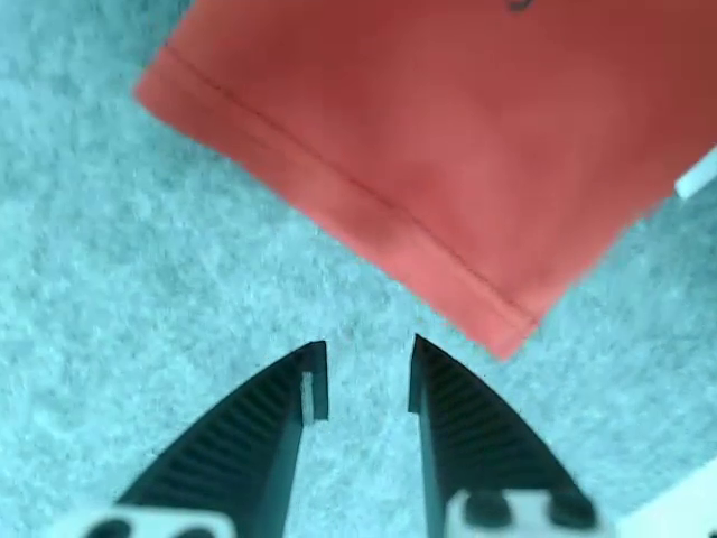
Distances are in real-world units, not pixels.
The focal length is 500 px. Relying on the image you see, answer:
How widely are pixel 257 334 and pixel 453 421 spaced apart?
0.336 feet

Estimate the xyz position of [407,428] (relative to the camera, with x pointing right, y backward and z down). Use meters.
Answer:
(0.021, -0.207, 0.065)

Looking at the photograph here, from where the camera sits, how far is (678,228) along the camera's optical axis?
0.18m

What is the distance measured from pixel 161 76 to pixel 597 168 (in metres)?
0.14

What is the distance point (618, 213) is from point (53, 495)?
0.816 ft

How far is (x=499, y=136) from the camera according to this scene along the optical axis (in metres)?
0.16

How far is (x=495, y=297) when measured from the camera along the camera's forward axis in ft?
0.58

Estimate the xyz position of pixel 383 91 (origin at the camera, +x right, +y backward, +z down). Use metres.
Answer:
(0.008, -0.150, -0.053)

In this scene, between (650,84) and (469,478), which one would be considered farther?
(650,84)

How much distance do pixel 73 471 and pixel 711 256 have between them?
262mm

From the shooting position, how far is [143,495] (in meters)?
0.08

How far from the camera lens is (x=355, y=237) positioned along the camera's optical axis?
167 millimetres

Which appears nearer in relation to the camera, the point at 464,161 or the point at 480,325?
the point at 464,161

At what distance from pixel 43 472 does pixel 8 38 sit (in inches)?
6.53

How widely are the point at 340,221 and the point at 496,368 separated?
87 millimetres

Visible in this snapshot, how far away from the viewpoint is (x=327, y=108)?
0.492 ft

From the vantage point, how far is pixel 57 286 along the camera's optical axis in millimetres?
175

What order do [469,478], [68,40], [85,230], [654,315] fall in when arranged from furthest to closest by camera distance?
1. [654,315]
2. [85,230]
3. [68,40]
4. [469,478]

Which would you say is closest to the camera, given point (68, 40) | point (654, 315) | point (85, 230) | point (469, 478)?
point (469, 478)

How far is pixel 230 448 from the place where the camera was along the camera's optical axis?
0.306ft

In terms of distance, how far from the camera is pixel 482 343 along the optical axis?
0.18m

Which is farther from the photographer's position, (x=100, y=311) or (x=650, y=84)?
(x=100, y=311)

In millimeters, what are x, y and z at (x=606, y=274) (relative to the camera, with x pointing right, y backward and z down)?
(91, -184, 2)
